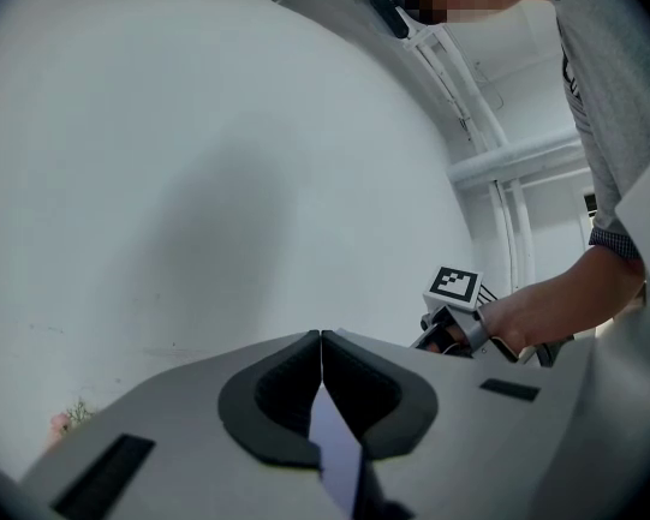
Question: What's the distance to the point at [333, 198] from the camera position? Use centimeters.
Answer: 48.5 cm

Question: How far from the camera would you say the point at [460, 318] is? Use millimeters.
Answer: 168 mm

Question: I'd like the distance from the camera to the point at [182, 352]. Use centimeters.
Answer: 25.1 cm

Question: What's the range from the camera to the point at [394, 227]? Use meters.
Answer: 0.644 m

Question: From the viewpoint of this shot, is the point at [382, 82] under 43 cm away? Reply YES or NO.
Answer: NO

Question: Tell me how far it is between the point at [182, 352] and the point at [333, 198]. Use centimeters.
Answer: 49.2 cm

